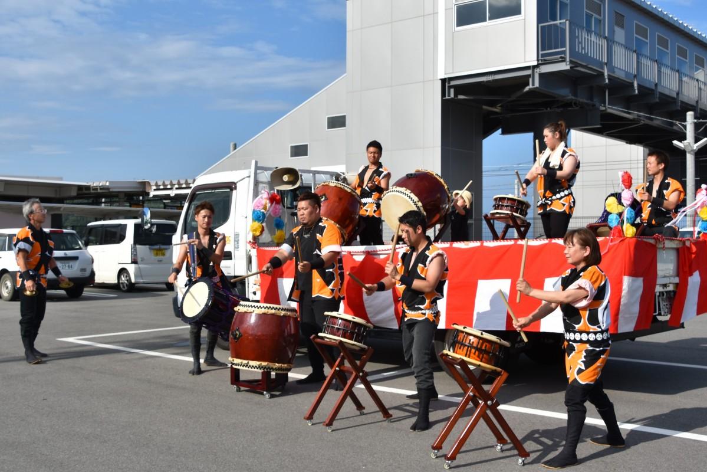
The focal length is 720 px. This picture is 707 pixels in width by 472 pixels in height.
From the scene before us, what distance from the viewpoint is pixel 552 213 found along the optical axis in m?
7.70

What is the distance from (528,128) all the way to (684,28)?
11.4m

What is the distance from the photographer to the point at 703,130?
33.2 m

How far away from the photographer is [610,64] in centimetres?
2369

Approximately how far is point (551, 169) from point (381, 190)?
2.27 meters

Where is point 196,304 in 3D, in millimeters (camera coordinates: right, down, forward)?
(-1652, 724, 7582)

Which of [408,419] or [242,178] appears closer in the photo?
[408,419]

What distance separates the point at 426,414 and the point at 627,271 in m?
2.15

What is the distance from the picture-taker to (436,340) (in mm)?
7484

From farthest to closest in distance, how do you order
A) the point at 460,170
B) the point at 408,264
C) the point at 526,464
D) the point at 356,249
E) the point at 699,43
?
1. the point at 699,43
2. the point at 460,170
3. the point at 356,249
4. the point at 408,264
5. the point at 526,464

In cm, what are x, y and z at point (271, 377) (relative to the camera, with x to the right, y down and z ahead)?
(-84, 146, 740)

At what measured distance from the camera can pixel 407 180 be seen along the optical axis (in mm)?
7984

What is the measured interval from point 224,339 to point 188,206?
10.7 ft

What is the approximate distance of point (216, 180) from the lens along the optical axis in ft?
34.1

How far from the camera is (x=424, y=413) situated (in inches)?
229

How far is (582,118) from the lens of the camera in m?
24.8

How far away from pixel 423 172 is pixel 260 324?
8.40ft

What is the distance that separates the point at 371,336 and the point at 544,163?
8.95 ft

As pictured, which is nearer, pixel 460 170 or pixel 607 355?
pixel 607 355

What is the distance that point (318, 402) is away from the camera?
6023 millimetres

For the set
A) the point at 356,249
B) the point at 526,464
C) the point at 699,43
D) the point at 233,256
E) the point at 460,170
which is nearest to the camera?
the point at 526,464

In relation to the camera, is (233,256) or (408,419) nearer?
(408,419)

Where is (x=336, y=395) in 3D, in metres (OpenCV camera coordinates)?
(-0.17, 1.58, 7.11)
